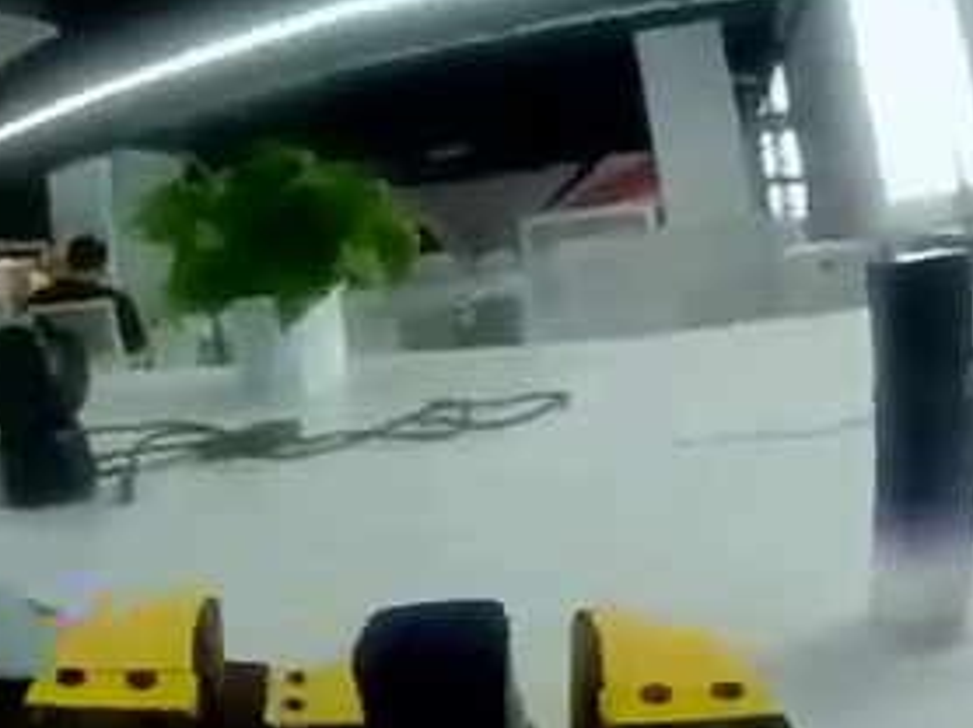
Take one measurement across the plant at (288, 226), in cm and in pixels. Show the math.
True span: about 28.1 cm
Endpoints: (168, 273), (386, 188)
Span in pixels = sqrt((386 - 168)^2 + (273 - 188)^2) = 234 px
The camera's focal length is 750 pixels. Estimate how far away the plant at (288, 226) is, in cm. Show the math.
Depth = focal length * true span / span in pixels = 750 * 28.1 / 234 = 90.1 cm
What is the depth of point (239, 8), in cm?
394.6
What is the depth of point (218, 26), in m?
4.10
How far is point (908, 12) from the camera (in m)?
2.61
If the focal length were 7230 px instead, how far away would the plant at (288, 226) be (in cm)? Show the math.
Depth = focal length * true span / span in pixels = 7230 * 28.1 / 234 = 868.2 cm
